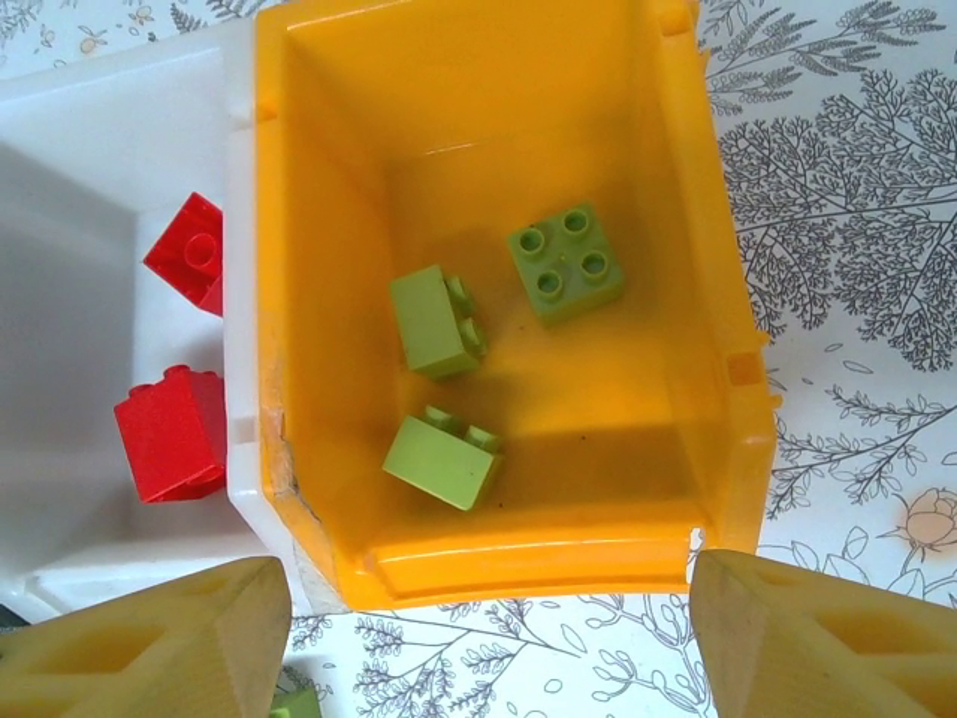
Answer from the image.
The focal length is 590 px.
From the hand camera, give the orange bin located at (426, 126)'s vertical offset from the gripper centerline.
a. up: 6 centimeters
b. down: 6 centimeters
a
On the wrist camera, does the arm need to shift up or down to be pointed dead at the light green lego located at (570, 269)?
a. down
b. up
b
Sideways, where's the orange bin located at (426, 126) compared to the fingertips?
a. right: 2 centimeters
b. left: 2 centimeters
b
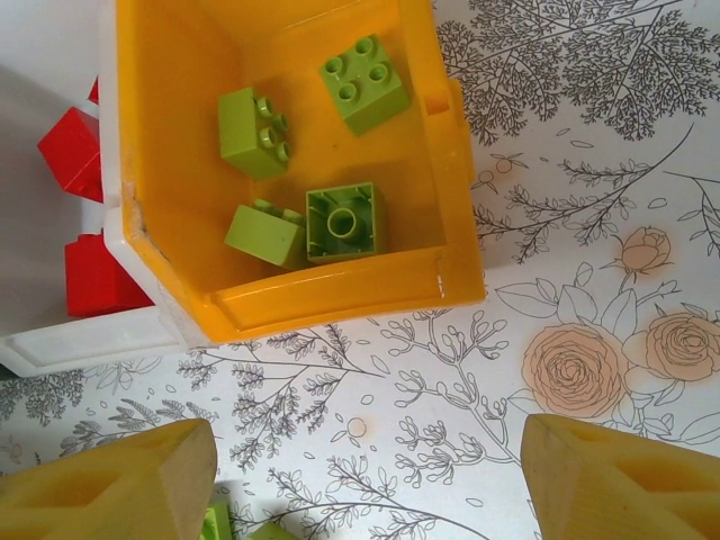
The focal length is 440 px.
From the hand camera, give the light green lego located at (253, 145)'s vertical offset from the gripper centerline.
a. down: 4 centimeters
b. up: 4 centimeters
b
On the wrist camera, does the arm need to shift up or down to be pointed dead at the orange container located at (186, 51)?
a. up
b. down
a
Sideways, where's the orange container located at (186, 51) compared to the fingertips?
a. right: 8 centimeters
b. left: 8 centimeters
b
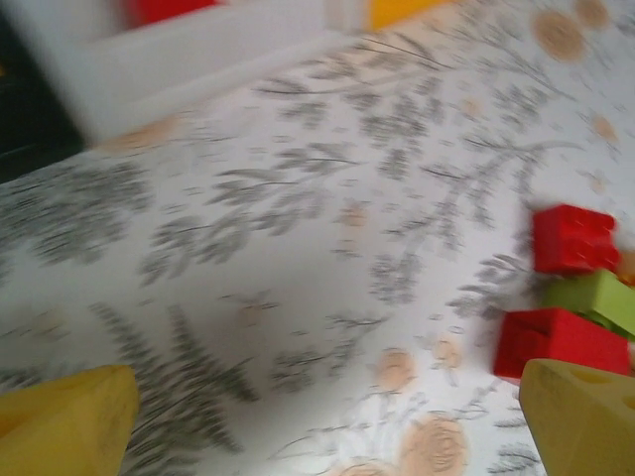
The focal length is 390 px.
Sideways, where's the red lego located at (571, 235) compared to the fingertips?
a. left: 12 centimeters
b. right: 12 centimeters
b
